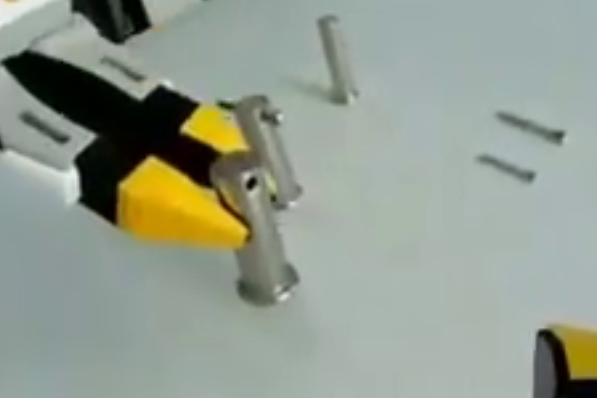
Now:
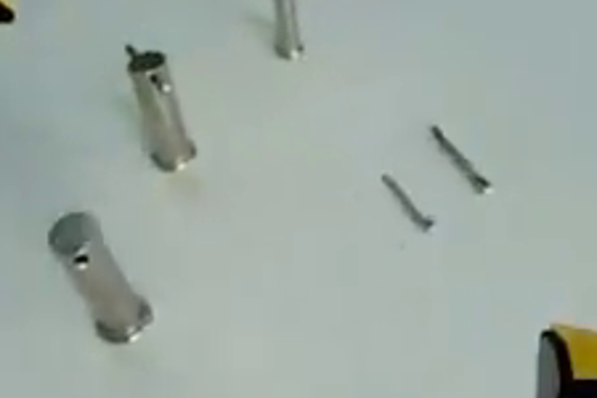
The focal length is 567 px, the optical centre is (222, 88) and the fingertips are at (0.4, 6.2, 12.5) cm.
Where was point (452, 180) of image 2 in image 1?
[532, 142]
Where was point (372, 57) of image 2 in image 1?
[420, 82]
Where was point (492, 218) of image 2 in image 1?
[578, 157]
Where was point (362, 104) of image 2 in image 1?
[428, 115]
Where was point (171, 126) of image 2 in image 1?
[280, 168]
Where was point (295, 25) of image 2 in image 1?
[348, 70]
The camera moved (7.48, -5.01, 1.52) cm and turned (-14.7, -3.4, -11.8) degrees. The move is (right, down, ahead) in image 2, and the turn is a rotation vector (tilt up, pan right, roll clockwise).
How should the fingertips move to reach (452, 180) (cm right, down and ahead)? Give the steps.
Same point in image 1: (532, 142)
Lens distortion: too large to triangulate
Depth by eye ≈ 26.3 cm
Right of the camera ≈ 11.4 cm
Down from the camera ≈ 4.6 cm
From the fingertips = (right, down, depth) - fingertips = (11.4, 4.6, 26.3) - (0.4, 6.2, 12.5) = (11.0, -1.6, 13.8) cm
Would closing now pinch that exact spot? no
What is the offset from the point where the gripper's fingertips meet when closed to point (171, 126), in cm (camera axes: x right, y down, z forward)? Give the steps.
Same point in image 1: (280, 168)
Lens distortion: small
With the camera's turn undone = (280, 168) rotated by (14.7, 3.4, 11.8) degrees = (311, 36)
Disparity in x = 311 - 171 = 140 px
Pixels from centre = 311 - 222 = 89 px
Depth = (focal length × move right - pixels from centre × move ahead) / disparity = (567 × 7.48 - 89 × 1.52) / 140 = (4241.16 - 135.28) / 140 = 4105.88 / 140 = 29.3 cm
Right of the camera = (x - centre x) × depth / focal length = (171 - 222) × 29.3 / 567 = -2.6 cm
Down from the camera = (y - centre y) × depth / focal length = (126 - 88) × 29.3 / 567 = 2.0 cm
From the fingertips = (right, down, depth) - fingertips = (-2.6, 2.0, 29.3) - (0.4, 6.2, 12.5) = (-3.0, -4.2, 16.8) cm
Would closing now pinch that exact spot? no
